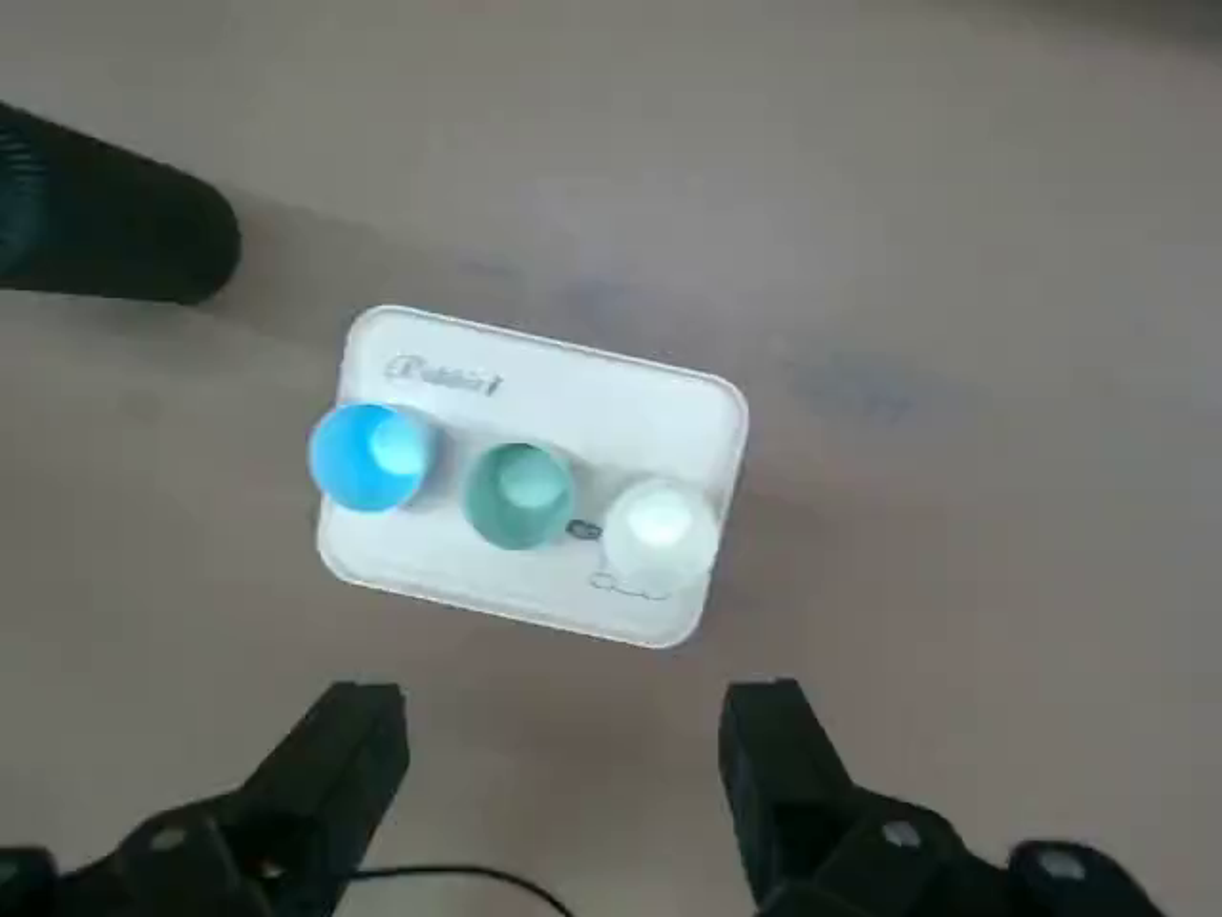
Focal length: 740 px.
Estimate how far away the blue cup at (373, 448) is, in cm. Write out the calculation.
Actual size ≈ 7.8 cm
Edge pixels: (373, 405), (373, 511)
Size in the image = 511 − 405 = 106 px
Distance from the camera = focal length × actual size ÷ size in the image = 740 × 7.8 ÷ 106 = 54.5 cm
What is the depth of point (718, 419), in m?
0.564
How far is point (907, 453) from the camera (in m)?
0.568
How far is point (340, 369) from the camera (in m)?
0.566
